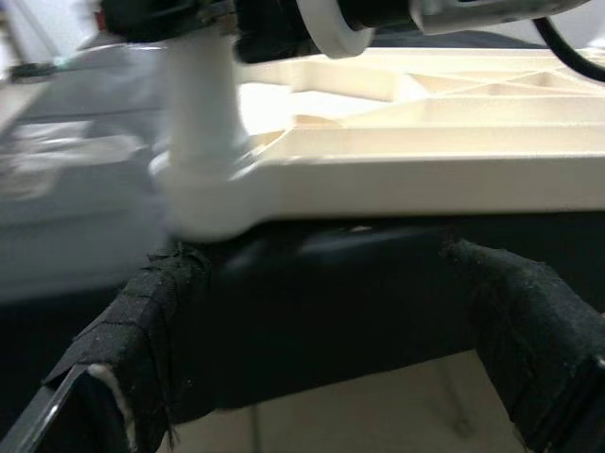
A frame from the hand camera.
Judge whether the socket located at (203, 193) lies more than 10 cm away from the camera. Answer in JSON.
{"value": true}
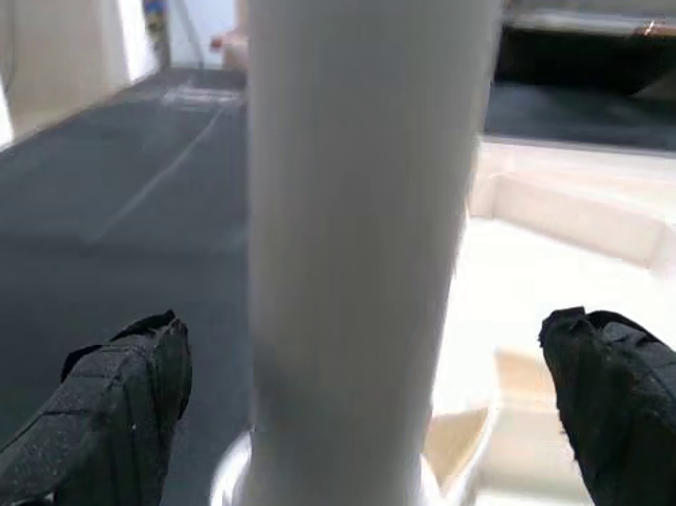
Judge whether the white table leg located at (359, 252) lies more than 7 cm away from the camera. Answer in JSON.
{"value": true}
